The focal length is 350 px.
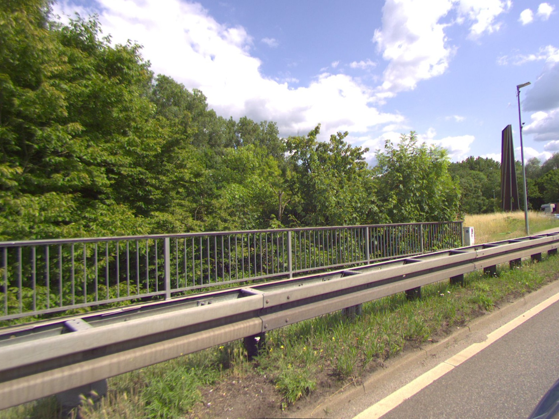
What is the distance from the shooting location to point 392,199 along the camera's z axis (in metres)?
10.1

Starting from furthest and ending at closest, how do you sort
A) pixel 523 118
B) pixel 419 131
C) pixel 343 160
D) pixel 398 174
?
pixel 523 118 > pixel 343 160 > pixel 419 131 > pixel 398 174

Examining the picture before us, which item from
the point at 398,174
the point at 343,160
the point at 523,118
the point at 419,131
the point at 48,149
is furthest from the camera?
the point at 523,118

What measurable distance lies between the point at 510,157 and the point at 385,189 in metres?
41.2

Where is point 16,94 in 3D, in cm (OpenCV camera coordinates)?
(-441, -186, 600)

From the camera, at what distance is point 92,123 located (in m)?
8.65

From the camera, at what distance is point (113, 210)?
8.49 m

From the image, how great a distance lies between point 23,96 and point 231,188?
827cm

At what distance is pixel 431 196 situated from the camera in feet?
36.7

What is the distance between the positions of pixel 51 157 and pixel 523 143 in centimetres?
2206

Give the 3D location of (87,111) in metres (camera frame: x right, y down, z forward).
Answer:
(-4.93, -2.42, 9.09)

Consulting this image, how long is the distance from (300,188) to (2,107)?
10.3m

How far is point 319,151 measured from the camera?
15.8 m

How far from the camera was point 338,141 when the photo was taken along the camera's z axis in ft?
52.0

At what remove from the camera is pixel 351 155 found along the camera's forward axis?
48.3 feet

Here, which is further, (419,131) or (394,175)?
(419,131)

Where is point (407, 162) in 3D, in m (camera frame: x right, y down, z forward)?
(3.82, -1.34, 10.13)

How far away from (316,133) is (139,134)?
8690 mm

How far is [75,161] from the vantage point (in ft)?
23.9

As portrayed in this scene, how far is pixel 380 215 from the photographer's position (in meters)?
9.80

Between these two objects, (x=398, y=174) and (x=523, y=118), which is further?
(x=523, y=118)

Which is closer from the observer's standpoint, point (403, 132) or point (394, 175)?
point (394, 175)

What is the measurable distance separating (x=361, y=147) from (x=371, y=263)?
566 cm
